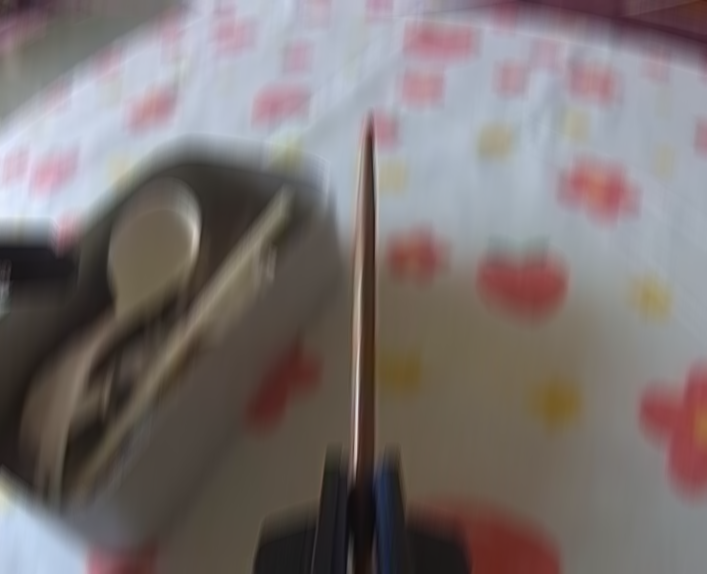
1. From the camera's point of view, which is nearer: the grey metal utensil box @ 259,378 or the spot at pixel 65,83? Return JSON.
{"estimate": "grey metal utensil box @ 259,378"}
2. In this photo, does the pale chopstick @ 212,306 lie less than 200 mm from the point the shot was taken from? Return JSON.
{"estimate": false}
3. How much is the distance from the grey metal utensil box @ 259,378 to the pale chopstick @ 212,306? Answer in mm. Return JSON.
{"estimate_mm": 42}
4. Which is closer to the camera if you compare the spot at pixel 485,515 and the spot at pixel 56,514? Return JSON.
{"estimate": "spot at pixel 56,514"}
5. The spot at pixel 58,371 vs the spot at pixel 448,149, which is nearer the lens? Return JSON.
{"estimate": "spot at pixel 58,371"}
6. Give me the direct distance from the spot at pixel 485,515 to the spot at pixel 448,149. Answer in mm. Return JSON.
{"estimate_mm": 266}
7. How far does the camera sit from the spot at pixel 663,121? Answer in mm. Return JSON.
{"estimate_mm": 426}
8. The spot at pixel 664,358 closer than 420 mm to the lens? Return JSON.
{"estimate": true}
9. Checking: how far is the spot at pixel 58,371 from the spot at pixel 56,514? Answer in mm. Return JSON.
{"estimate_mm": 110}
